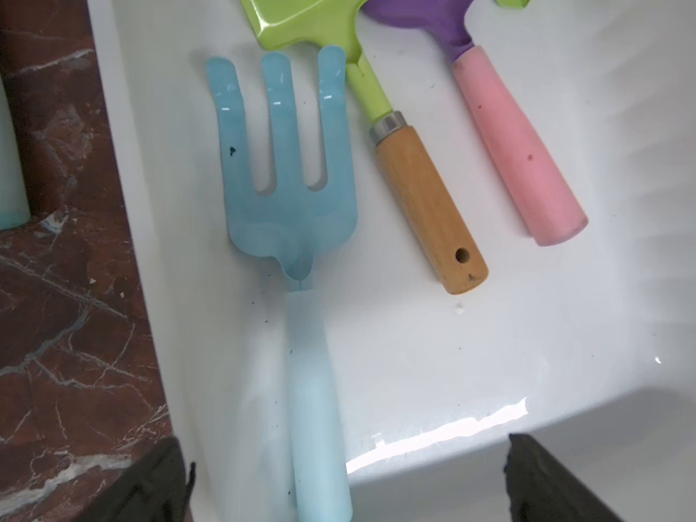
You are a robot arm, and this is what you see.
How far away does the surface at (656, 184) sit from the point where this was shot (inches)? 7.5 in
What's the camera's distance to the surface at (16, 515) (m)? 0.175 m
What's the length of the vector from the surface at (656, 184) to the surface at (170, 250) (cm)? 23.3 cm
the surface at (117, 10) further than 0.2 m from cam No
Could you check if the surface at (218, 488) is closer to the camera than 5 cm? No
